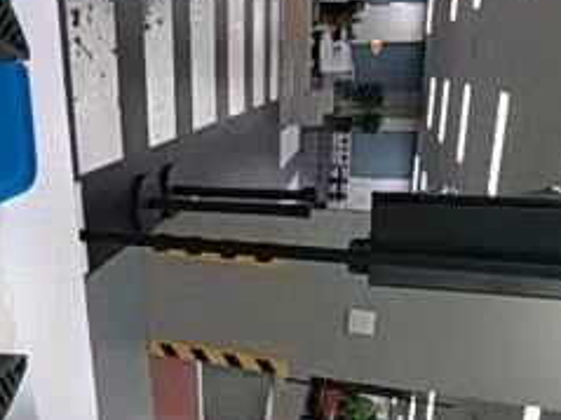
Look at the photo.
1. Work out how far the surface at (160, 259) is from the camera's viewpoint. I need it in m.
2.725
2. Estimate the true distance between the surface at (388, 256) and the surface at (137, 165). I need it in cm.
144.5
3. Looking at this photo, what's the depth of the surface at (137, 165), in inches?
101.8
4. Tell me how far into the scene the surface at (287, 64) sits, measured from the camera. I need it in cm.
691.1
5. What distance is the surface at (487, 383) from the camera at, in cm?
259.0
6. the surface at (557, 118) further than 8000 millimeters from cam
no
